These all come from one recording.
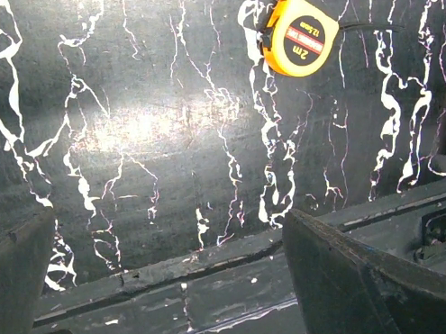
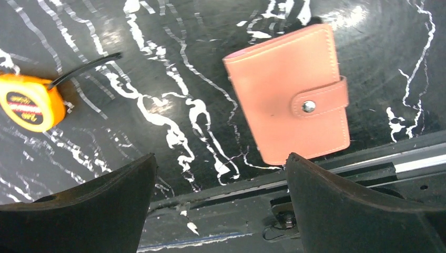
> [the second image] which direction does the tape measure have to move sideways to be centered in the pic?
right
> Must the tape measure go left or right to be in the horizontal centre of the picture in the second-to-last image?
left
